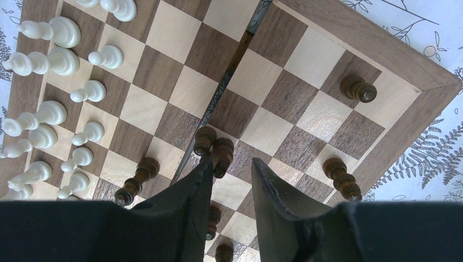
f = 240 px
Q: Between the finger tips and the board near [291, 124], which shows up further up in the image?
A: In the image, the board near [291, 124] appears further up.
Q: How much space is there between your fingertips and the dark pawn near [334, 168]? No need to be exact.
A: Distance from the claw tips to the dark pawn near [334, 168] is estimated at 8 cm.
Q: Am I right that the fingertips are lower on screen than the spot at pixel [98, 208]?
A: No.
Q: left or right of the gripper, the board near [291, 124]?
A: In this image, the board near [291, 124] sits on the gripper's right.
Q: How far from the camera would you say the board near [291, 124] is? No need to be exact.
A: The board near [291, 124] lies at roughly 18 cm from the camera.
